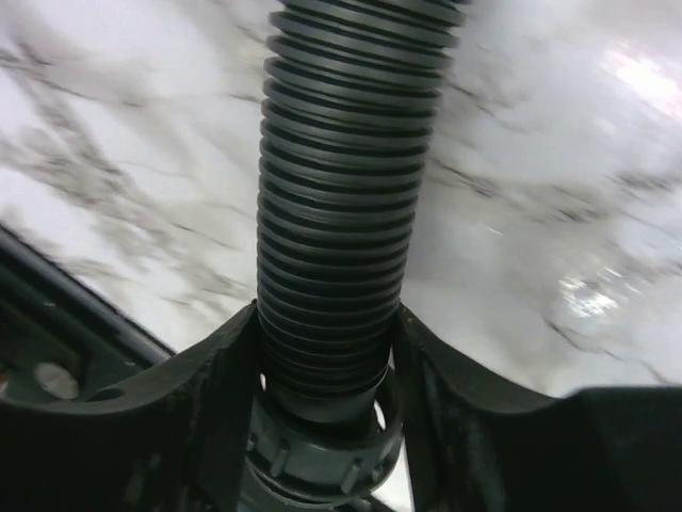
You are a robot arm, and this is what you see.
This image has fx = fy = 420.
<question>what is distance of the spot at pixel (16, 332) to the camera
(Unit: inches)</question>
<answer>10.2 in</answer>
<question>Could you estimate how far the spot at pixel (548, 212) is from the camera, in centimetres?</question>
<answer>13.9 cm</answer>
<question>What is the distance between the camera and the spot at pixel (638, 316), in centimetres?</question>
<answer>14.6 cm</answer>
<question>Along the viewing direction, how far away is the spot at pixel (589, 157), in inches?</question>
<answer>5.0 in</answer>
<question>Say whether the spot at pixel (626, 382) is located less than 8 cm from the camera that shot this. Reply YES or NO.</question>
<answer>NO</answer>
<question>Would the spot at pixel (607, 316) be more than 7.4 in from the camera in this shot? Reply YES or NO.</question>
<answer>NO</answer>
